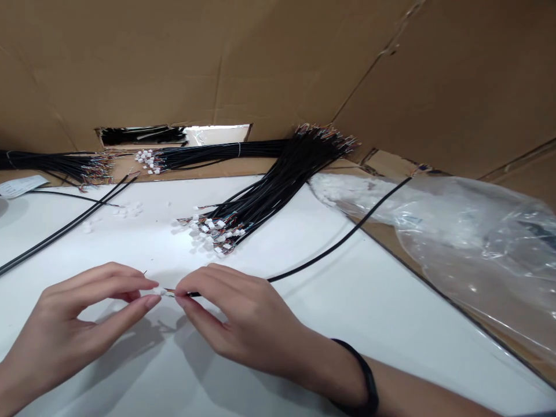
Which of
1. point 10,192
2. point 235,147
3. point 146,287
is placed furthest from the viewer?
point 235,147

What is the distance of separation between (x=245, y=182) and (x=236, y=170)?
2.09 inches

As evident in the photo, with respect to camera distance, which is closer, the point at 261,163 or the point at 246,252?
the point at 246,252

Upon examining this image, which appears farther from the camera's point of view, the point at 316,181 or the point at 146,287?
the point at 316,181

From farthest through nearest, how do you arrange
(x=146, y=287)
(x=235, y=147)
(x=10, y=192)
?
(x=235, y=147), (x=10, y=192), (x=146, y=287)

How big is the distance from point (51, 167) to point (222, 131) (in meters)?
0.542

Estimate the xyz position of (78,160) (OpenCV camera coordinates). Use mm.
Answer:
(-407, -146, 260)

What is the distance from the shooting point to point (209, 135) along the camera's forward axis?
593 millimetres

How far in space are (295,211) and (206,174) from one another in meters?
0.211

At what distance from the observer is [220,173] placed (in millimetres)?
425

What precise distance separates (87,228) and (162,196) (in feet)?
0.510

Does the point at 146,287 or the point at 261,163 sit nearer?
the point at 146,287

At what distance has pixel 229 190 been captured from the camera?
39.3 centimetres

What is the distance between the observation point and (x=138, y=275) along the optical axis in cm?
13.3

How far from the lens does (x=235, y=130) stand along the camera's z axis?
66.2cm

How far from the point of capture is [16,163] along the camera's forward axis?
7.74 inches

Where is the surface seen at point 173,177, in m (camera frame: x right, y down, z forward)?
(-0.215, -0.094, 0.364)

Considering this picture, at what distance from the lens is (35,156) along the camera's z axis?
212 mm

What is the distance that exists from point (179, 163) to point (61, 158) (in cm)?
26.6

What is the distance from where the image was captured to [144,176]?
33.3 centimetres

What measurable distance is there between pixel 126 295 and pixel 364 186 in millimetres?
509

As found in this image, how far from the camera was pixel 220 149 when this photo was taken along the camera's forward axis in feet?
1.476

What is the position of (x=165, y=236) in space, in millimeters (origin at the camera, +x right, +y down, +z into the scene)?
(-163, 61, 249)
